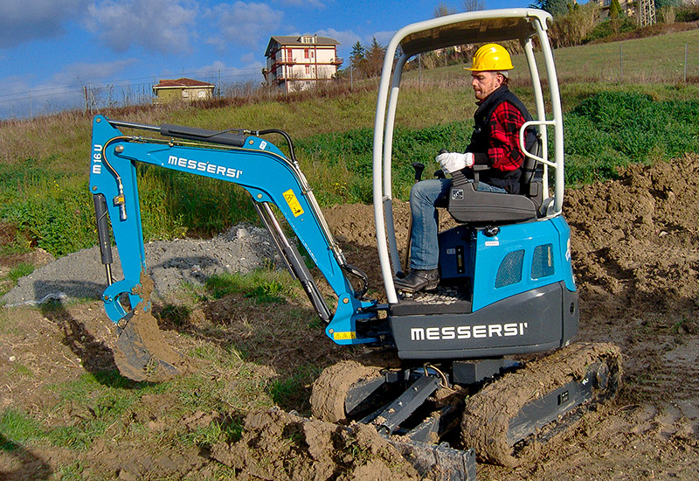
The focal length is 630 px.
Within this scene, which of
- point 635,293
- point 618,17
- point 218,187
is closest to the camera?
point 635,293

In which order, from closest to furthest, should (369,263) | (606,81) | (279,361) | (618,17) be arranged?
1. (279,361)
2. (369,263)
3. (606,81)
4. (618,17)

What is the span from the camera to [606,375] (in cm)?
446

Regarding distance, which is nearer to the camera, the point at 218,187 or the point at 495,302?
the point at 495,302

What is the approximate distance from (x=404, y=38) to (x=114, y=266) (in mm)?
5705

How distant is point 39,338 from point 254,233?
12.4 ft

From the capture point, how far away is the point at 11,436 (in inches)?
177

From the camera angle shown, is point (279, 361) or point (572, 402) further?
point (279, 361)

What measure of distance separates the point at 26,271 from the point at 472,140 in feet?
22.8

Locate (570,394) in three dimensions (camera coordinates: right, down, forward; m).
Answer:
(1.46, 1.02, 4.19)

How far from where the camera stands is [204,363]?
5.55m

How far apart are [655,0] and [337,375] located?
5885 centimetres

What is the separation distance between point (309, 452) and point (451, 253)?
1855 mm

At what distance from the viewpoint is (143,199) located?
33.1 ft

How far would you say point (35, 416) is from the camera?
15.8 feet

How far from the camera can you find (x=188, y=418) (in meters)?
4.63

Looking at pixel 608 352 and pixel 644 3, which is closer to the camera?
pixel 608 352

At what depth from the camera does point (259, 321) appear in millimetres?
6496

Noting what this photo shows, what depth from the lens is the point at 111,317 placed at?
4719 mm

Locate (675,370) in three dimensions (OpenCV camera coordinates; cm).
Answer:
(261, 104, 508)

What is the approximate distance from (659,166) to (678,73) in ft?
40.4

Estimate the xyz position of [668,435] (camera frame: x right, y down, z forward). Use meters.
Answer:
(2.08, 1.27, 4.14)

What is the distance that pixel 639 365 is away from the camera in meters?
5.21
